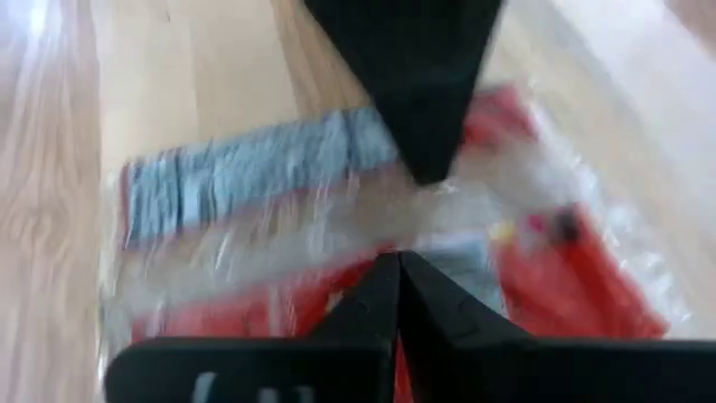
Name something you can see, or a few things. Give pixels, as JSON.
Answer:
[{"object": "packet", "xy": [280, 202]}]

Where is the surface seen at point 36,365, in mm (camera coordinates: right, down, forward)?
(-110, 55, 122)

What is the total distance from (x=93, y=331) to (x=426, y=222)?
4.98 inches

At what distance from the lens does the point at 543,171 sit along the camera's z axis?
0.470ft

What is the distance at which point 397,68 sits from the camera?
8.5 centimetres

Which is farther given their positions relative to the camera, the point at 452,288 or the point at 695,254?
the point at 695,254

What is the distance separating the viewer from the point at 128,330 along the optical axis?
0.418 ft

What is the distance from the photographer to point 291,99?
0.173 meters

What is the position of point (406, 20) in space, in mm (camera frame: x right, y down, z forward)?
(10, -41, 80)

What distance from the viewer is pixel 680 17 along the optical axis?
0.177 metres

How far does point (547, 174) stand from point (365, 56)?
96 mm

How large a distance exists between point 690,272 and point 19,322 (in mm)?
237

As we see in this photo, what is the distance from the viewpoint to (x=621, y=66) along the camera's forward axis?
16.5 cm

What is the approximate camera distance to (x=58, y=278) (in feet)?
0.451

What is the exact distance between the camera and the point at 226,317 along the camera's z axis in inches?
5.01

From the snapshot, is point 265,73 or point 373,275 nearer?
point 373,275

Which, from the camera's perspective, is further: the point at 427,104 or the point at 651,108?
the point at 651,108

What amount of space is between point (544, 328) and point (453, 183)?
0.060m
